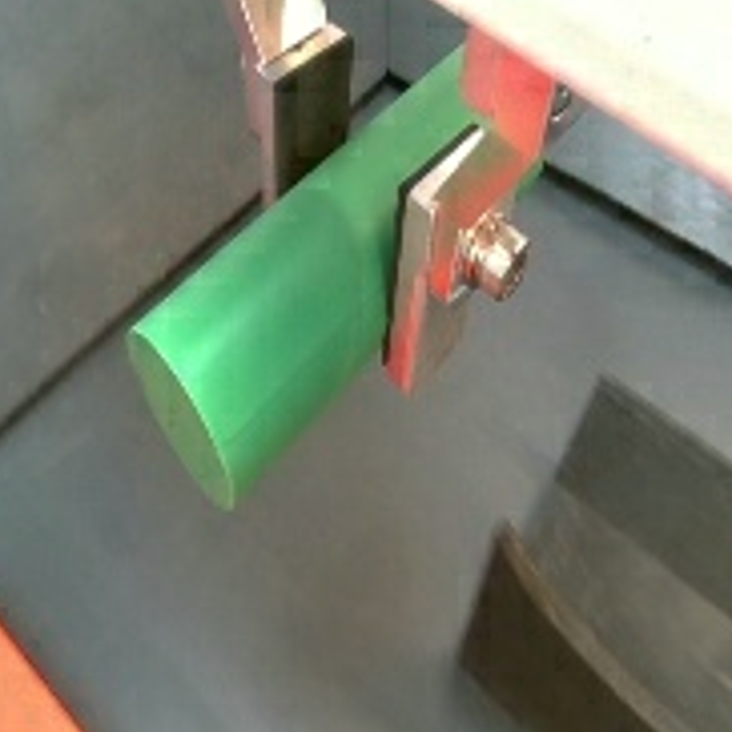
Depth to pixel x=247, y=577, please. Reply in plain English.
That's 258mm.

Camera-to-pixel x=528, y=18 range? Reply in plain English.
About 73mm from the camera.

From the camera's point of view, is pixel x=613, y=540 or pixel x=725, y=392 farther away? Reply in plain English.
Pixel x=725, y=392 is further away.

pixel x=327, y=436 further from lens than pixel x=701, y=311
no

